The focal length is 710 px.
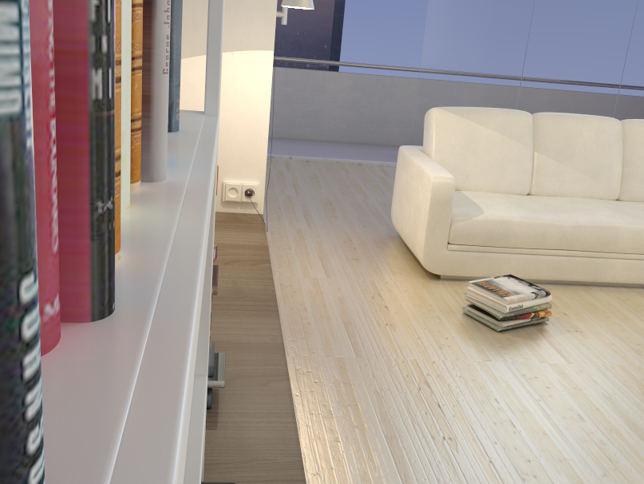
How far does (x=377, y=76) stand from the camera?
7.66 m

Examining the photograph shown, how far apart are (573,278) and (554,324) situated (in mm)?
633

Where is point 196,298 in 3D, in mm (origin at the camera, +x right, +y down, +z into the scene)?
(-71, 32, 402)

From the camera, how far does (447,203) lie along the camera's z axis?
365cm

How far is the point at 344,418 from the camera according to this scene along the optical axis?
7.78ft

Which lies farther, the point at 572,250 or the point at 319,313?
the point at 572,250

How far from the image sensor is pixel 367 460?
2150 mm

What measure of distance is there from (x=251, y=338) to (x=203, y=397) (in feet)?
4.35

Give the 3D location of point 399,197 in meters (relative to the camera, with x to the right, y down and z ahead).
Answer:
(0.46, -0.27, 4.26)

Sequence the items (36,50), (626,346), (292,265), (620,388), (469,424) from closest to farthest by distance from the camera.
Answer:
(36,50), (469,424), (620,388), (626,346), (292,265)

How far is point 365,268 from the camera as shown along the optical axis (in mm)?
3867

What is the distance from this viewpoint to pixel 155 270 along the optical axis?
0.44 meters

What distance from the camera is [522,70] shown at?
672cm

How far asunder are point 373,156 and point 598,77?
226 cm

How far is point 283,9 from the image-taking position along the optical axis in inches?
156

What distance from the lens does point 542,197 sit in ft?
13.9

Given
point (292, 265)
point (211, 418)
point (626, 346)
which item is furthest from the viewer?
point (292, 265)

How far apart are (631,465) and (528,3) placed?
524 centimetres

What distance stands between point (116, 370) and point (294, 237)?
13.1 ft

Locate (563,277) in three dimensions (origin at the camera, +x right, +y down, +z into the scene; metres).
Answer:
(1.31, 0.19, 3.86)

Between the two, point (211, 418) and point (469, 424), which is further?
point (469, 424)

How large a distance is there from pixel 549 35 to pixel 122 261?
6.87 m

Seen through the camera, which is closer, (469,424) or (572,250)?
(469,424)
